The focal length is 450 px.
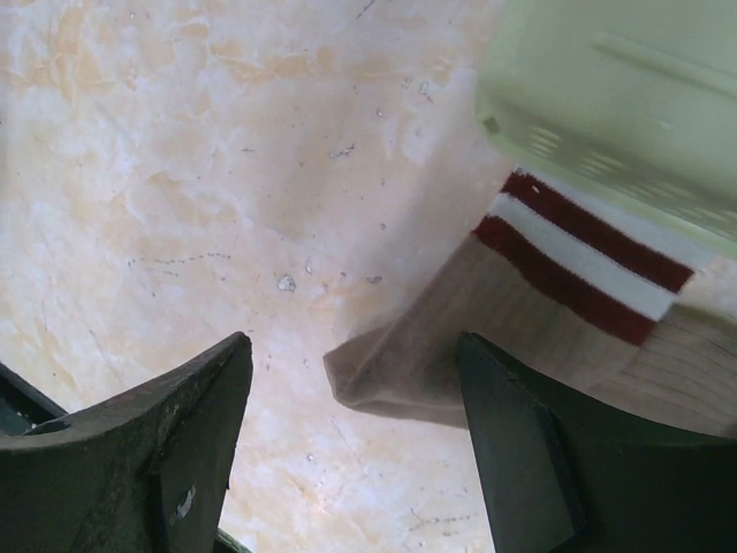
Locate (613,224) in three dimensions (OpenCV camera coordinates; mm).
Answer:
(81, -19, 148)

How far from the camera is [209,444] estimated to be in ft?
0.343

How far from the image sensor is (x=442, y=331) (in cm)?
16.5

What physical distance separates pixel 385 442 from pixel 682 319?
0.425 ft

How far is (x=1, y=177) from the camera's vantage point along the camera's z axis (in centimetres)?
26.2

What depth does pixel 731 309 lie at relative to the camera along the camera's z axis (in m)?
0.147

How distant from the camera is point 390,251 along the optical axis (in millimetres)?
185

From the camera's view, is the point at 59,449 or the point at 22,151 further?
the point at 22,151

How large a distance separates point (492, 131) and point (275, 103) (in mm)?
90

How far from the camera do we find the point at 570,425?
2.94 inches

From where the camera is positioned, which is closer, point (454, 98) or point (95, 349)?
point (454, 98)

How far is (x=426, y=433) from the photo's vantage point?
0.199 metres

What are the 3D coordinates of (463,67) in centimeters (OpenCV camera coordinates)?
(3.4, -7.5, 15.9)

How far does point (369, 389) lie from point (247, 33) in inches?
6.05

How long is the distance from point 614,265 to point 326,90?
125mm

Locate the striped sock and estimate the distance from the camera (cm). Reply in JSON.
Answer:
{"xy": [518, 311], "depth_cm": 15.8}

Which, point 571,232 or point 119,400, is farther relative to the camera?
point 571,232

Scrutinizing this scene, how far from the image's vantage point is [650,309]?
0.149 m
